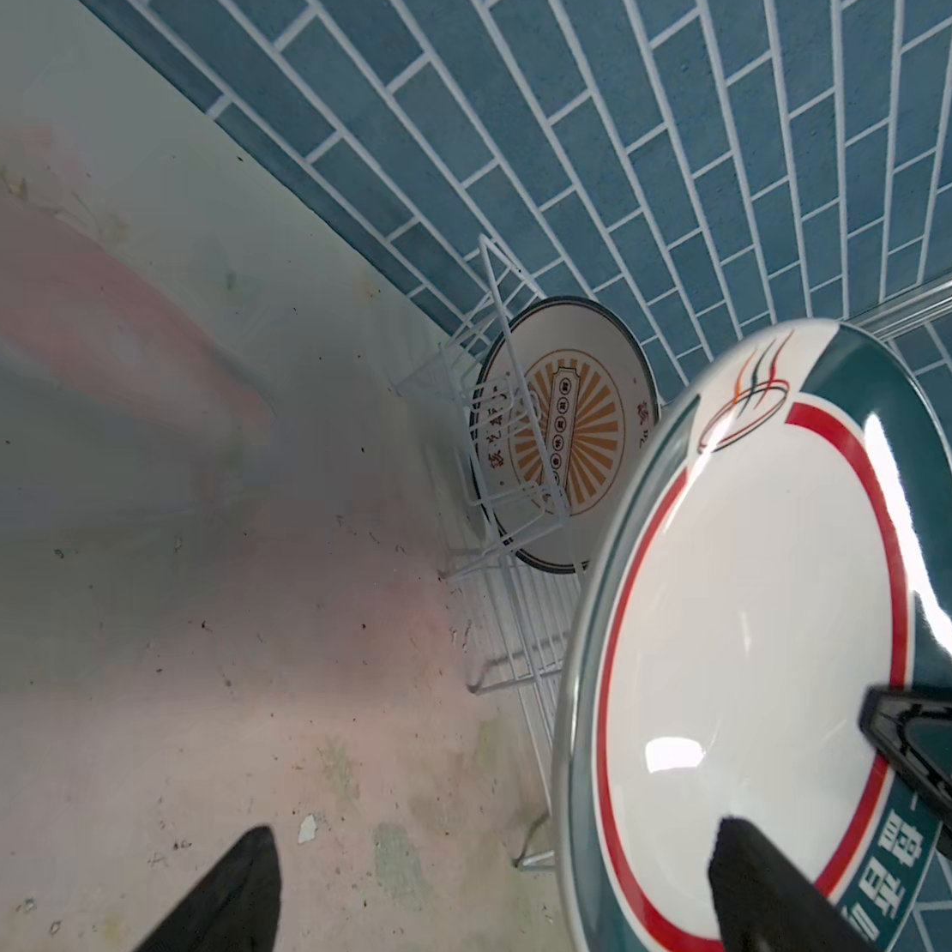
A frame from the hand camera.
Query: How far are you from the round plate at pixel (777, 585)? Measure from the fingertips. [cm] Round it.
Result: 13
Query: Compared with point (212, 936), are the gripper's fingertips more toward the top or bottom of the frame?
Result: top
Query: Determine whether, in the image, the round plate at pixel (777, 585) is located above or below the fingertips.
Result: above
